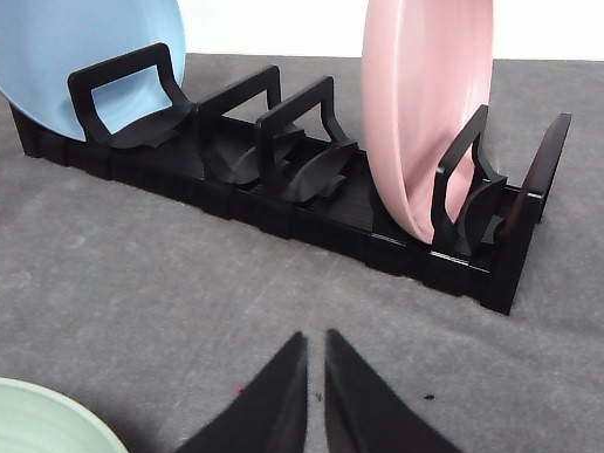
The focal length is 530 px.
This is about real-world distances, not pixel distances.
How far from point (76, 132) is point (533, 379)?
13.96 inches

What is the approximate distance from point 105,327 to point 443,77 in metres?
0.265

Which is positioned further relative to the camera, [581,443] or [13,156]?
[13,156]

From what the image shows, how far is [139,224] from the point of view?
0.368 m

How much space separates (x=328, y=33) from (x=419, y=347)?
1.662ft

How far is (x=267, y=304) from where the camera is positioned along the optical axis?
11.90 inches

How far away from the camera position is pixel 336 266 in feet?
1.087

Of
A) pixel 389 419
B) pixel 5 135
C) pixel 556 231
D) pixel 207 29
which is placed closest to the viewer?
pixel 389 419

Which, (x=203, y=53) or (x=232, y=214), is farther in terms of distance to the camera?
(x=203, y=53)

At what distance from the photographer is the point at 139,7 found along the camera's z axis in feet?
1.561

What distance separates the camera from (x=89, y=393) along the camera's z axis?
9.92 inches

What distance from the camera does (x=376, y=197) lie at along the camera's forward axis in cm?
31.1

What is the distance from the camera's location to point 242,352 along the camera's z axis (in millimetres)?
273

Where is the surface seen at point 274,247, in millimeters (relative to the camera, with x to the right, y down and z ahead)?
(-18, 14, 347)

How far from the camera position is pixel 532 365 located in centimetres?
26.6

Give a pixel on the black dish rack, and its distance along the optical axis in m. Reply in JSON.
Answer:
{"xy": [282, 183], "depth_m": 0.354}

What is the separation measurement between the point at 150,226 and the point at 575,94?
1.581 feet

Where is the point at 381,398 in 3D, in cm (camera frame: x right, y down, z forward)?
(1.4, 3.0, 9.2)
